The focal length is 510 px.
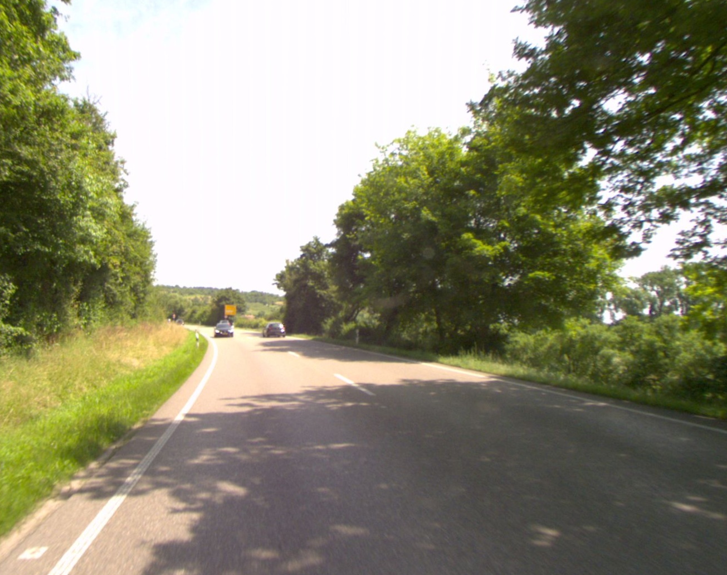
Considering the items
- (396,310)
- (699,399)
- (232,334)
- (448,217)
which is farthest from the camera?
(232,334)

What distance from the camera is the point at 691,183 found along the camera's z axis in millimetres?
11770

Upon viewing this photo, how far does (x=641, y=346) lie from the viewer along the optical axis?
142ft

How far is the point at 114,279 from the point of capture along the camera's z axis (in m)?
23.3

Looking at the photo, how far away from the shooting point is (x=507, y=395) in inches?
450

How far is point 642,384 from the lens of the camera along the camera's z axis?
134ft

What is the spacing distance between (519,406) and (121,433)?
7.07 m

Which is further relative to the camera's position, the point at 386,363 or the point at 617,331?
the point at 617,331

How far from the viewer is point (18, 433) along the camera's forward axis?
725cm

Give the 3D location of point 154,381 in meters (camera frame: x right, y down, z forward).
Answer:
(-5.56, 2.46, 12.37)

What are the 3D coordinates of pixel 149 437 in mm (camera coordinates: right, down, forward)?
(-3217, 2228, 6932)

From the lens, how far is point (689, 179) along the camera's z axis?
1170cm

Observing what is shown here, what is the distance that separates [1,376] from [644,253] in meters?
13.6

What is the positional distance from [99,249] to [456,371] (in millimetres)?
11968

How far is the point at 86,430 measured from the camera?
21.4ft

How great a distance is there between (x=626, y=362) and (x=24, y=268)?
4031 centimetres

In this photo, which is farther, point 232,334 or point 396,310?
point 232,334

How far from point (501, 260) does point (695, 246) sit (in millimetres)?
9336

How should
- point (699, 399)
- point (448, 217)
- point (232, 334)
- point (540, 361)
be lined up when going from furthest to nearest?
1. point (540, 361)
2. point (232, 334)
3. point (448, 217)
4. point (699, 399)

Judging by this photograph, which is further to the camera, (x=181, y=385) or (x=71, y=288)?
(x=71, y=288)

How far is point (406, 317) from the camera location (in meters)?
35.5

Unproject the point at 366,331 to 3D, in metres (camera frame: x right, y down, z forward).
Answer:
(-0.17, 3.24, 37.61)

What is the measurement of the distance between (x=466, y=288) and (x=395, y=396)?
13742 millimetres
